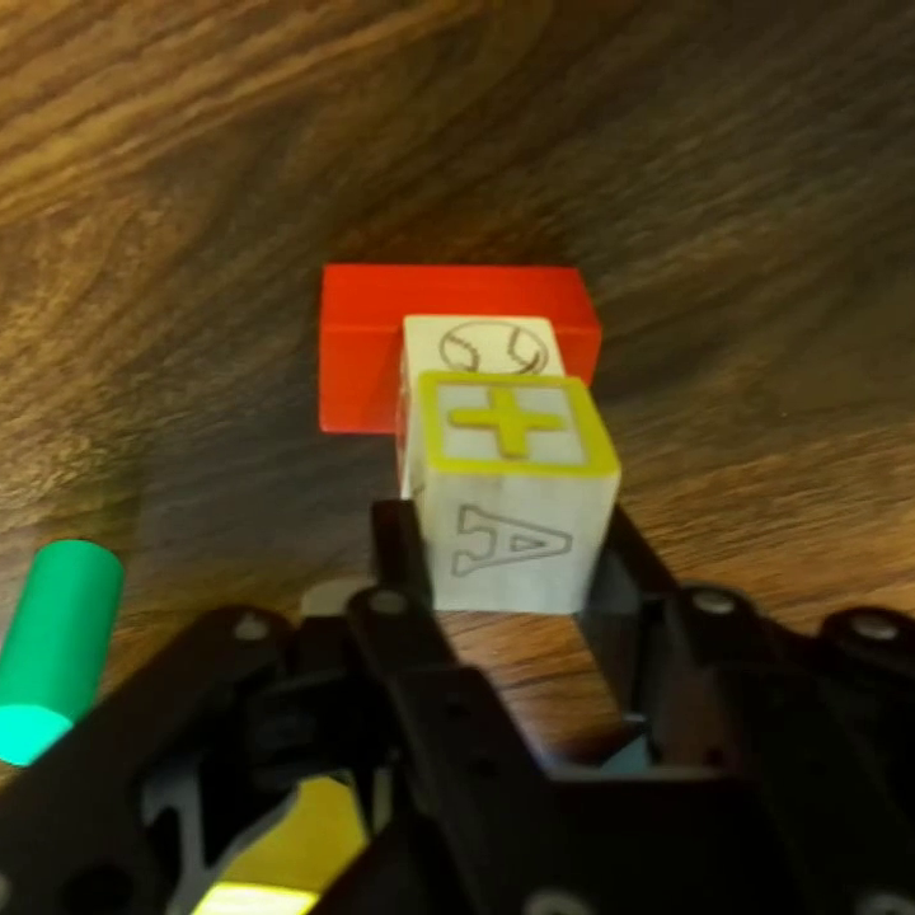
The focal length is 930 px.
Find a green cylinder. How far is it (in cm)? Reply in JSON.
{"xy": [54, 652], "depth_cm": 24.8}
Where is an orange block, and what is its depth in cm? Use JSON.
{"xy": [375, 294], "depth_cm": 20.5}
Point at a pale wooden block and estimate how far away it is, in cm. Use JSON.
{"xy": [483, 345], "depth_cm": 18.3}
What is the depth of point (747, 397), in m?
0.24
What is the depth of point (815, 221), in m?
0.21
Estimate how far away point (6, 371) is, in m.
0.24
